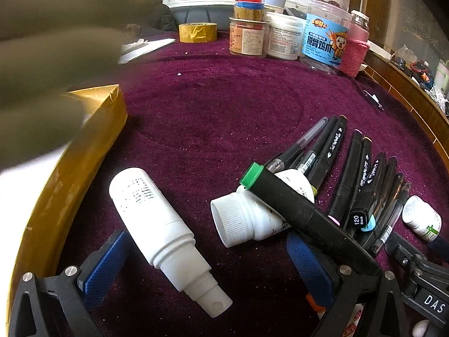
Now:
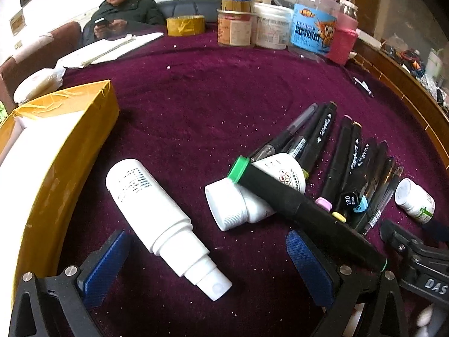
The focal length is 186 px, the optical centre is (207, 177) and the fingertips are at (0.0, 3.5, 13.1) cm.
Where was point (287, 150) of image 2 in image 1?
[296, 166]
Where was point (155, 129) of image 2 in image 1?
[162, 137]
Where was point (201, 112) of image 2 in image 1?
[210, 122]
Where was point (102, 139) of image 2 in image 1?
[109, 145]
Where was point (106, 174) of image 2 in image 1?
[110, 181]
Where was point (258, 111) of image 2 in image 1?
[268, 123]
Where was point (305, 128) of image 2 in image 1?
[315, 142]
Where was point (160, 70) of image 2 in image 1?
[170, 76]
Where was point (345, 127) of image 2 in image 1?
[355, 142]
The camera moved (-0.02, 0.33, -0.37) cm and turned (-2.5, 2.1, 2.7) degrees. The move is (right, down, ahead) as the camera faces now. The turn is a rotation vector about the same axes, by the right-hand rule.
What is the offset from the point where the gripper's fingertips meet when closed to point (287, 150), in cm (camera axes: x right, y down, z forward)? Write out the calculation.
Same point in image 1: (296, 166)
Lens distortion: small
With the camera's turn undone = (296, 166) rotated by (2.5, -2.1, -2.7) degrees = (287, 154)
Disparity in y = 154 - 150 = 4 px, too small to triangulate
Estimated depth ~ 14.1 cm
Right of the camera ~ 6.5 cm
Down from the camera ~ -2.2 cm
From the fingertips = (right, down, depth) - fingertips = (6.5, -2.2, 14.1) - (0.0, 3.5, 13.1) = (6.5, -5.7, 1.0) cm
Between the fingers? no
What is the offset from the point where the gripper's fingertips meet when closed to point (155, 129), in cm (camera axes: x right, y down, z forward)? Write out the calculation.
Same point in image 1: (162, 137)
Lens distortion: small
With the camera's turn undone = (162, 137) rotated by (2.5, -2.1, -2.7) degrees = (152, 130)
Disparity in x = 152 - 155 = -3 px, too small to triangulate
Estimated depth ~ 16.9 cm
Right of the camera ~ -5.0 cm
Down from the camera ~ -4.6 cm
From the fingertips = (right, down, depth) - fingertips = (-5.0, -4.6, 16.9) - (0.0, 3.5, 13.1) = (-5.0, -8.1, 3.8) cm
Between the fingers? no
